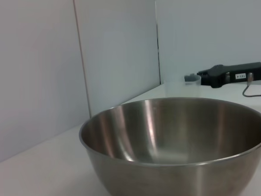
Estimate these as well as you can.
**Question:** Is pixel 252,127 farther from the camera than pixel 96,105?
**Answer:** Nope

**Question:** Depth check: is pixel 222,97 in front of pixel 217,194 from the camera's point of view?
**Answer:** Nope

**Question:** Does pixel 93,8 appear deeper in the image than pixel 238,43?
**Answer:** Nope

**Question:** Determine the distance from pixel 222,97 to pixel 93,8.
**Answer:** Around 39.7 cm

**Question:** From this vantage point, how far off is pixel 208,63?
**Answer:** Around 86.9 cm

